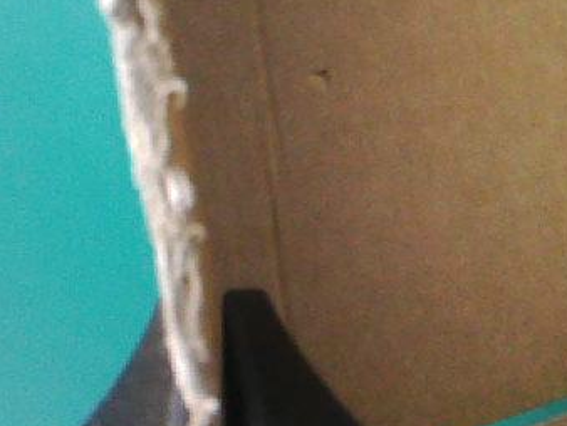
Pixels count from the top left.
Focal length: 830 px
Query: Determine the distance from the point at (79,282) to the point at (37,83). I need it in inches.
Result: 5.0 inches
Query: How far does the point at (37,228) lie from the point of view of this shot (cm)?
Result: 53.1 centimetres
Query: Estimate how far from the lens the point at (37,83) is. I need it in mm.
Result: 486 millimetres
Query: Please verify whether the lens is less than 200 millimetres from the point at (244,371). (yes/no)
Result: yes
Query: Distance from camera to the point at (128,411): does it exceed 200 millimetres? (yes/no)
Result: no
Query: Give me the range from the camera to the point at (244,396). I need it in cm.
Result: 9.0 centimetres
